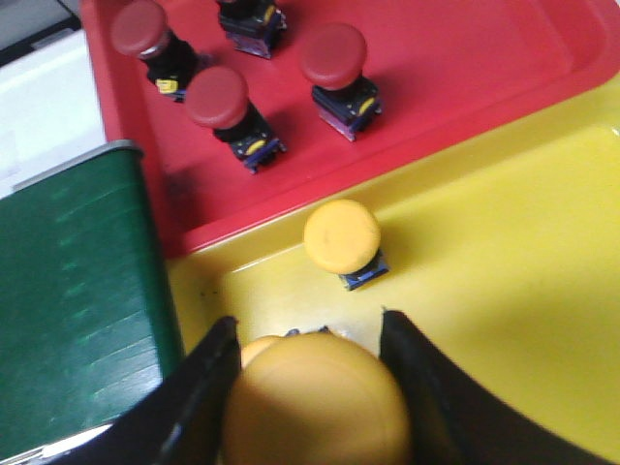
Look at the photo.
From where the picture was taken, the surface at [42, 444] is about 0.251 m away.
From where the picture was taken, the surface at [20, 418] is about 0.258 m away.
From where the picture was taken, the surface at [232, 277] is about 0.318 m away.
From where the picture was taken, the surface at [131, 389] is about 0.247 m away.
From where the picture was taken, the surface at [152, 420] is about 0.072 m away.
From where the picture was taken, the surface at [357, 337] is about 0.291 m away.
